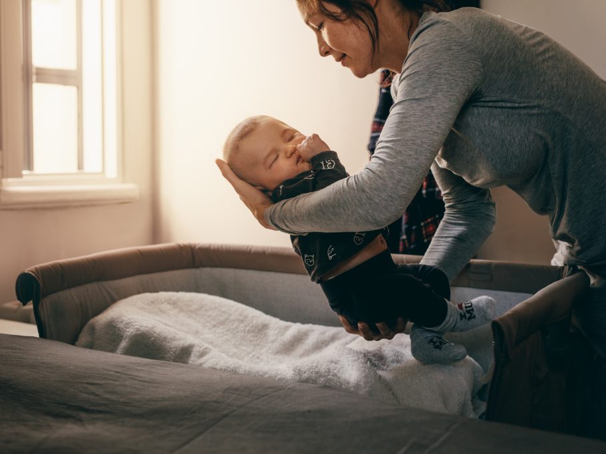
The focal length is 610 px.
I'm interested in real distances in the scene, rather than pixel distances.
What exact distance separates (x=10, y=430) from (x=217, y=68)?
2105mm

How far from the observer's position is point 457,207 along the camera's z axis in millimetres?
1396

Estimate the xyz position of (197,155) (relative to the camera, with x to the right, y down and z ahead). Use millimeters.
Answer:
(-474, -322, 2716)

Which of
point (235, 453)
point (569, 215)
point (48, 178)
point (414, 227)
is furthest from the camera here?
point (48, 178)

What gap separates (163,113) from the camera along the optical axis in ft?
9.13

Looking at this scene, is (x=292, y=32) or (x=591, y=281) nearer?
(x=591, y=281)

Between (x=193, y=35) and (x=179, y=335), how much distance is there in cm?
166

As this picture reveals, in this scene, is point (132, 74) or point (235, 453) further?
point (132, 74)

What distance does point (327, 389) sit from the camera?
877 millimetres

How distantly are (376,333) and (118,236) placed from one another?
5.42ft

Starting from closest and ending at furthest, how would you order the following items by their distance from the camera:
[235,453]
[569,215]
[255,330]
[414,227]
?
1. [235,453]
2. [569,215]
3. [255,330]
4. [414,227]

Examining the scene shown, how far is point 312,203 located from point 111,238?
69.3 inches

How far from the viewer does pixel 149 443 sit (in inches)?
28.3

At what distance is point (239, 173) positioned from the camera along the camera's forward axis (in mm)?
1355

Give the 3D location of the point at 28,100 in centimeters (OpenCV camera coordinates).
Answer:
(-104, -48, 231)

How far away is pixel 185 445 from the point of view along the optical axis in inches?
28.2

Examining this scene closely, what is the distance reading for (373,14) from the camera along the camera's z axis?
1.04 meters

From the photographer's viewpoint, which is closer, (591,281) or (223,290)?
(591,281)

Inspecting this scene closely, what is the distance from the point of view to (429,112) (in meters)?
0.88

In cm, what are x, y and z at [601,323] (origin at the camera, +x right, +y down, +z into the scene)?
(53, 17, 106)

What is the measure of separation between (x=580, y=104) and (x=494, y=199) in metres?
1.14

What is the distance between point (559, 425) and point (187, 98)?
7.09 ft

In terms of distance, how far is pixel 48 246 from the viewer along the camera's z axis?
2.28m
